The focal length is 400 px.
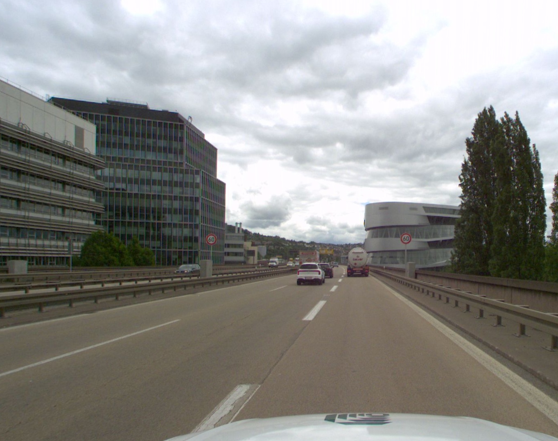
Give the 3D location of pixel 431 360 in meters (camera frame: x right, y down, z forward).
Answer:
(2.44, 2.19, 5.82)

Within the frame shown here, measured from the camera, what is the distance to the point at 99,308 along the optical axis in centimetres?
1519

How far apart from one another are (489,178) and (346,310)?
121ft

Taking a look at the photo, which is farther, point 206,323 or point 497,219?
point 497,219

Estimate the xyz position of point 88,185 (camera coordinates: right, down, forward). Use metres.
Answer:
(-34.16, -5.84, 83.04)

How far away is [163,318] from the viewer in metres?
12.2

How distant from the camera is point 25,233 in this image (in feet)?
229

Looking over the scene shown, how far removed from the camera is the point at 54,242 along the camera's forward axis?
7467 cm

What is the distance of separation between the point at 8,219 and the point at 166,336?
66505 mm

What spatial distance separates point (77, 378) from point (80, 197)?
268 ft

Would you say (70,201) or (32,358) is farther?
(70,201)

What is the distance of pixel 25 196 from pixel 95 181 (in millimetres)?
15795

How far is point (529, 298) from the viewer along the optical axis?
8718 millimetres

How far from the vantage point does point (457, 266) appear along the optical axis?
44.4 meters

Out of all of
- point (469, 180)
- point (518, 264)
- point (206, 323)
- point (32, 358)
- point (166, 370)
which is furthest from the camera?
point (469, 180)

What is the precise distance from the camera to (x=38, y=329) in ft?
35.7

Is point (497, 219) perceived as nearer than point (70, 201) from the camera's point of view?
Yes

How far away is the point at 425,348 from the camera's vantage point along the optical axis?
6664 mm

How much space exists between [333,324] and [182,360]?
14.7 feet

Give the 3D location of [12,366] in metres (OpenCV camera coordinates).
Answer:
(-4.00, 2.26, 6.78)

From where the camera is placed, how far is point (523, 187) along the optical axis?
32.8 meters

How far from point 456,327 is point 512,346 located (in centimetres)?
253

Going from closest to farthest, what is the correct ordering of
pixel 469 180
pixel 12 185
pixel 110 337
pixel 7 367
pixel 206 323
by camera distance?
1. pixel 7 367
2. pixel 110 337
3. pixel 206 323
4. pixel 469 180
5. pixel 12 185
